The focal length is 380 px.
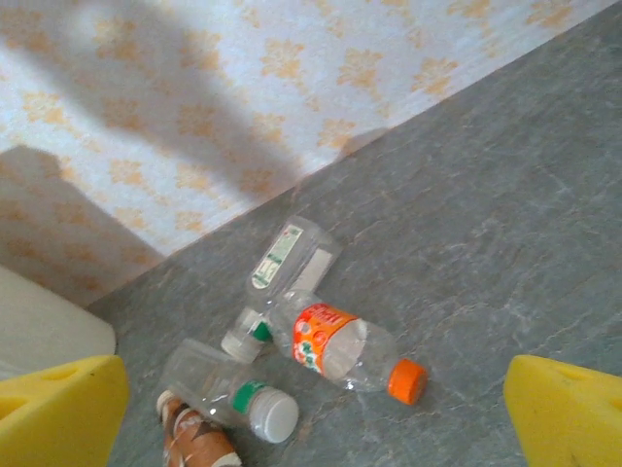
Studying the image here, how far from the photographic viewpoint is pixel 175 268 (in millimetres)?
641

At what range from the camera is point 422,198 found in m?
0.418

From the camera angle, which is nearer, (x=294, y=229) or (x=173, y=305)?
(x=294, y=229)

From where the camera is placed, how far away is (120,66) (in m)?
0.445

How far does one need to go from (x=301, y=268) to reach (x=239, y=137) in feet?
0.745

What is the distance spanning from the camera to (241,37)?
0.430m

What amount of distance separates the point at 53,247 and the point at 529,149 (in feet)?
2.412

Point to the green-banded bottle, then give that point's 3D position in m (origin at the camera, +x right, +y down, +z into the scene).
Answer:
[233, 394], at (-0.074, 0.150, 0.347)

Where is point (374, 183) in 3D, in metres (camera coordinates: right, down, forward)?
(0.075, -0.059, 0.477)

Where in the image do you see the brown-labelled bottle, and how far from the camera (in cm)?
(198, 443), 33.0 cm

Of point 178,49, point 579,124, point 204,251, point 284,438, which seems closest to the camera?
point 284,438

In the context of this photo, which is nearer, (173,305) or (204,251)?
(173,305)

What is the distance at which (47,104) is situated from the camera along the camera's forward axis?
474 mm

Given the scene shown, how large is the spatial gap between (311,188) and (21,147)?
0.402m

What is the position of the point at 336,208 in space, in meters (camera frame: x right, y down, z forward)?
(0.028, -0.028, 0.489)

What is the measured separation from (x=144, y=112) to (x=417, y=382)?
0.449 m

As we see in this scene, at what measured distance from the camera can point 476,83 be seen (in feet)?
1.561

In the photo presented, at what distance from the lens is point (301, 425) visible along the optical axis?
1.132 ft

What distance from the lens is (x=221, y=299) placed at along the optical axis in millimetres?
520

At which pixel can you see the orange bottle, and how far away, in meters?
(346, 350), 0.307 meters
